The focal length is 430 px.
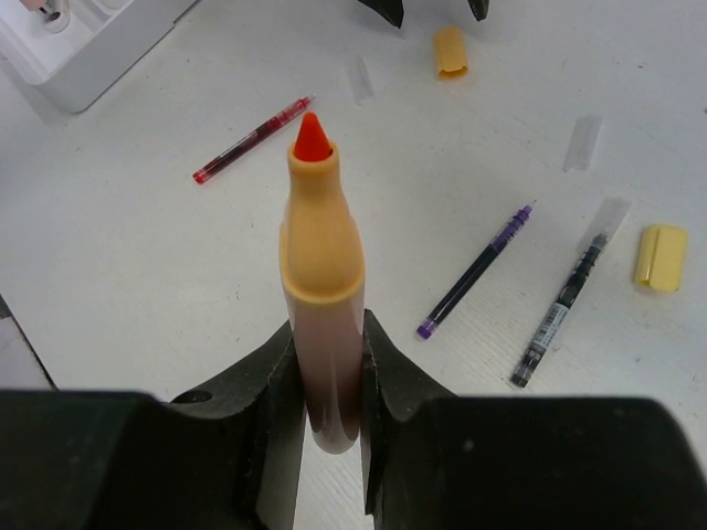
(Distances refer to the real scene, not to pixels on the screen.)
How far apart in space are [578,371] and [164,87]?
416mm

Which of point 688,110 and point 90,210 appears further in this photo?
point 90,210

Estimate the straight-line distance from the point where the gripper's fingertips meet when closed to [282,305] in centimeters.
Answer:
17.7

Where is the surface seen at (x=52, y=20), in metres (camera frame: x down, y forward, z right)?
(-0.263, 0.448, -0.315)

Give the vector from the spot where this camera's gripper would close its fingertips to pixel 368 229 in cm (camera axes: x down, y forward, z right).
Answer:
(-4.8, 17.3, 1.7)

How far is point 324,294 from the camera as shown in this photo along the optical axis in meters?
0.075

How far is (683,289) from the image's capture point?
269mm

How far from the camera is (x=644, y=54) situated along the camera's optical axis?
314 millimetres

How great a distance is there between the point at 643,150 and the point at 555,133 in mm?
59

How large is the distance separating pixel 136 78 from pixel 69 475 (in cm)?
46.9

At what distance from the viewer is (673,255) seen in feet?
0.853

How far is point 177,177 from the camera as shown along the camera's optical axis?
0.370 meters

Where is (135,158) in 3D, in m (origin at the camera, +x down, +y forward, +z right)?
(-0.102, 0.386, -0.196)

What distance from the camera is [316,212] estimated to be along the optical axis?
68mm

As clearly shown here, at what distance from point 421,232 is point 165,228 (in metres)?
0.212

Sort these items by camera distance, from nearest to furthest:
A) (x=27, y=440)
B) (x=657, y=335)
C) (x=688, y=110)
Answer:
(x=27, y=440) < (x=657, y=335) < (x=688, y=110)

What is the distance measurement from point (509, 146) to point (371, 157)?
0.103 m

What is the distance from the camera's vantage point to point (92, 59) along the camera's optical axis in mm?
385

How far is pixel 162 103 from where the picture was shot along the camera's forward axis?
15.58 inches

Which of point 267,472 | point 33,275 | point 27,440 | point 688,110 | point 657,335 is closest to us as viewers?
point 27,440

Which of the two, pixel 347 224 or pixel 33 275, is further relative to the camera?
pixel 33 275

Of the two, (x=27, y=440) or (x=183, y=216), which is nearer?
(x=27, y=440)

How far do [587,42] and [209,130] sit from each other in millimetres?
312

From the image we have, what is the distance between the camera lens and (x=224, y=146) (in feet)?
1.211

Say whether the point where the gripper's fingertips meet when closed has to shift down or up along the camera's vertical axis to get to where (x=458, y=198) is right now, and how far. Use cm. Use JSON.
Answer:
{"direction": "up", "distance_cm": 7.0}

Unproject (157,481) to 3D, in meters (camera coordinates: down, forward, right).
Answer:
(0.018, 0.036, -0.017)

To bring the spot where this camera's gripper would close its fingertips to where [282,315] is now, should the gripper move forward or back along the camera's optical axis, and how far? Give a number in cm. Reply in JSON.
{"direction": "forward", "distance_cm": 16.8}
